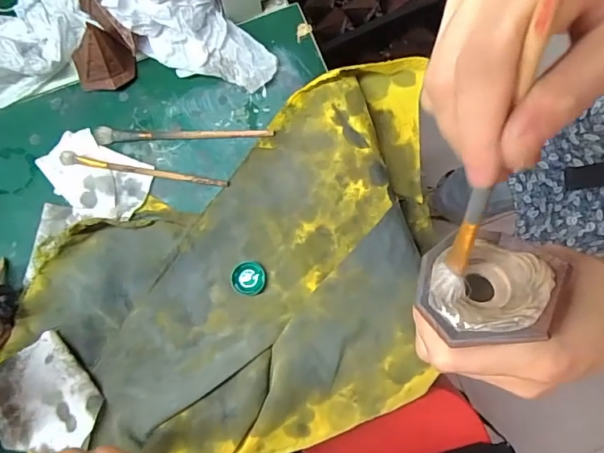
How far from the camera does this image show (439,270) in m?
0.22

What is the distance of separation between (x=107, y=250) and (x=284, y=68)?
10.25 inches

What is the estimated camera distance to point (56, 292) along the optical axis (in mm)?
443

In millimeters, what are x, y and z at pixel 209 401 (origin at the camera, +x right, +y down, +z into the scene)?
(-83, 157, 412)

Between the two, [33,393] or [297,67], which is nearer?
[33,393]

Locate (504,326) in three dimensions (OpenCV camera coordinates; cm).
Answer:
(8.8, 4.4, 20.1)

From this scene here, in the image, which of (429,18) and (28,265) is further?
(429,18)

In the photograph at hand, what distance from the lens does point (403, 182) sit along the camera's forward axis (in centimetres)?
53.6

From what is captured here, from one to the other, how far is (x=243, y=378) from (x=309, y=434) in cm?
8.0

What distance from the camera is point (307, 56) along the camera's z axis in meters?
0.49

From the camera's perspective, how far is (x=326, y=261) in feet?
1.50

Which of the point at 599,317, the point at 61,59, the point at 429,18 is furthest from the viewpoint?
the point at 429,18

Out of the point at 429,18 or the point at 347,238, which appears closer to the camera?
the point at 347,238

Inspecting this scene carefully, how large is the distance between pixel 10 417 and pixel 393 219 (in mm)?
397

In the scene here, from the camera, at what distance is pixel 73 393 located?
0.41 meters

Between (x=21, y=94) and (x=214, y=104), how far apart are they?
0.20 meters

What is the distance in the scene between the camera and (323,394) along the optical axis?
0.43 metres

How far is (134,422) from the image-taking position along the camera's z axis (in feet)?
1.33

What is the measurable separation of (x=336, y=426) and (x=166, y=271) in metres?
0.22

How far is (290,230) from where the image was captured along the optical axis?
0.46 metres

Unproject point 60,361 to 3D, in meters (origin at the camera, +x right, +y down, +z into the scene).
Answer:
(-0.218, 0.122, 0.417)

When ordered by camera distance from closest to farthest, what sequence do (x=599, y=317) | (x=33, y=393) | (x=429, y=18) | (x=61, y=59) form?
1. (x=599, y=317)
2. (x=33, y=393)
3. (x=61, y=59)
4. (x=429, y=18)

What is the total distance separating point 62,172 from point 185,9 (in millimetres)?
203
